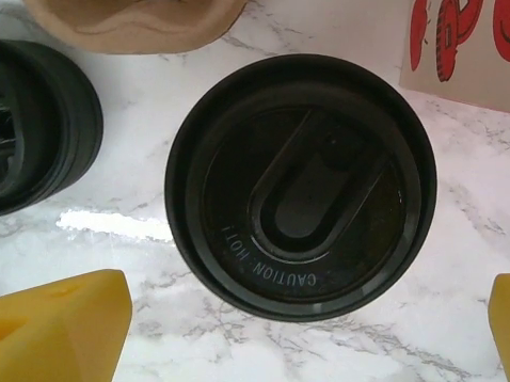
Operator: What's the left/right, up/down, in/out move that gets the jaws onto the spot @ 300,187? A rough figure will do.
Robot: 0 centimeters to the left, then 1 centimeter up, then 3 centimeters forward
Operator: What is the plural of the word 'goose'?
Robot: Geese
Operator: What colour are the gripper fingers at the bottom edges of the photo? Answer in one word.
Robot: Yellow
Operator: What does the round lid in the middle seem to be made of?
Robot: It seems to be made of plastic.
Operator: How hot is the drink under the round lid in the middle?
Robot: I can't tell from a photo whether there is a drink under the lid or how hot it would be.
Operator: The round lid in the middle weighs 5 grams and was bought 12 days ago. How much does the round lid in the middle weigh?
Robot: The lid weighs 5 grams.
